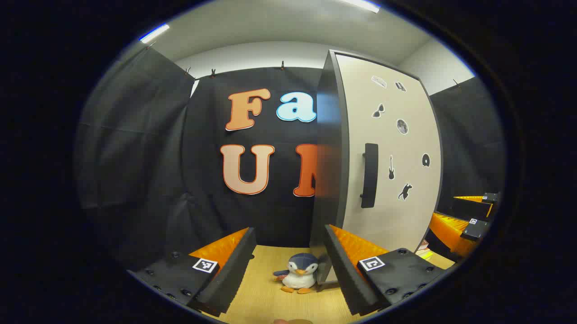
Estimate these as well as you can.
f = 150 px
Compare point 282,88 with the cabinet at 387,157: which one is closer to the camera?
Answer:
cabinet at 387,157
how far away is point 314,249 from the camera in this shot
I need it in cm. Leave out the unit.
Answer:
47.4
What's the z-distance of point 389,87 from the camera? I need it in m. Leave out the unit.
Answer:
0.289
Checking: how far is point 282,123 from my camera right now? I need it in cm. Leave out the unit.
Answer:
77.9
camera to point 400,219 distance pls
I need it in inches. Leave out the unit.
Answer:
10.9
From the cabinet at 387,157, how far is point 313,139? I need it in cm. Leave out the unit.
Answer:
51.2
